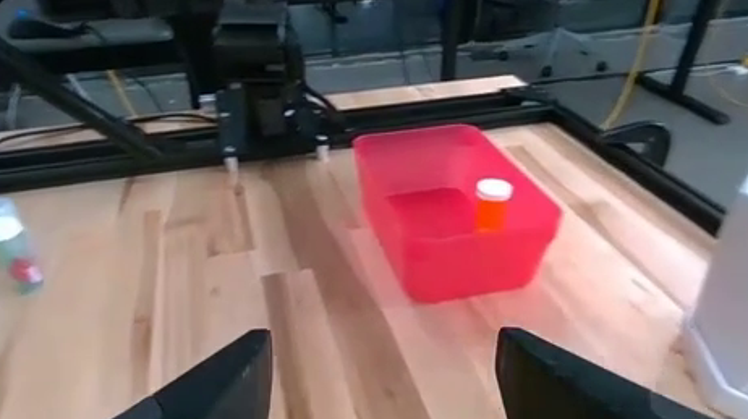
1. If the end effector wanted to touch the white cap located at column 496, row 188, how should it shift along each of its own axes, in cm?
Go 11.3cm right, 4.0cm down and 32.6cm forward.
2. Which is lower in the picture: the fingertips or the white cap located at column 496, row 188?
The fingertips are lower in the picture.
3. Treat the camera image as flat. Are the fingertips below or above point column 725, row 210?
The fingertips appear below point column 725, row 210 in the camera image.
